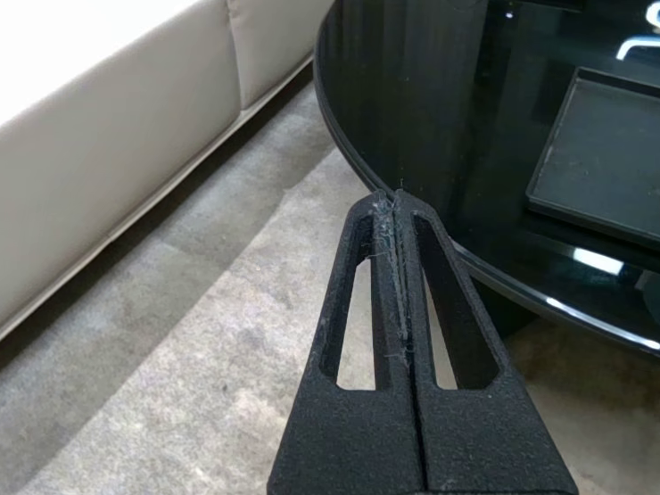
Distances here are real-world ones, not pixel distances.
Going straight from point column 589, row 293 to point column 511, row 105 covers 269mm.
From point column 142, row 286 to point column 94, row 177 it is 244mm.
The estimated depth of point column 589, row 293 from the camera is 454mm.
